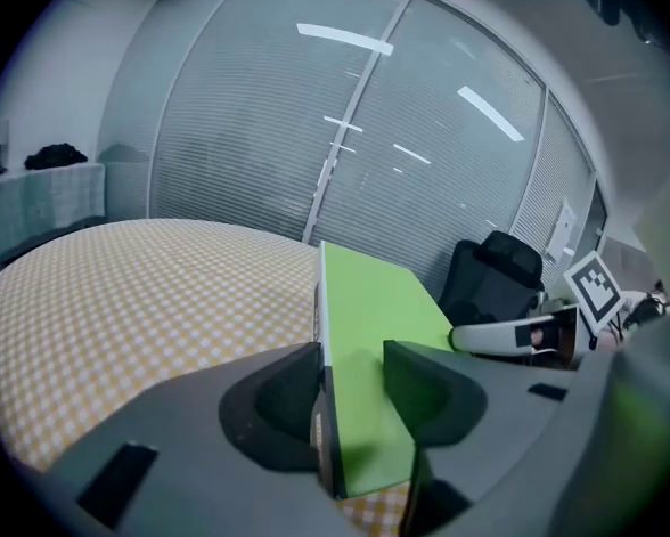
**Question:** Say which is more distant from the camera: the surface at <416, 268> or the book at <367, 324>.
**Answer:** The surface at <416, 268>

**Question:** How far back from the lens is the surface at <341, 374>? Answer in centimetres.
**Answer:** Approximately 10 cm

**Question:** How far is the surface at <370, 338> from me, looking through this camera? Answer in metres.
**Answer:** Approximately 0.12 m

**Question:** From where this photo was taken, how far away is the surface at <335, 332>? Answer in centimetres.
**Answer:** Approximately 11 cm

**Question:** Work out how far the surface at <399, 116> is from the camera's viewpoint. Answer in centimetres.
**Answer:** Approximately 57 cm

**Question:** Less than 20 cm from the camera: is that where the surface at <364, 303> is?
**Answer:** Yes

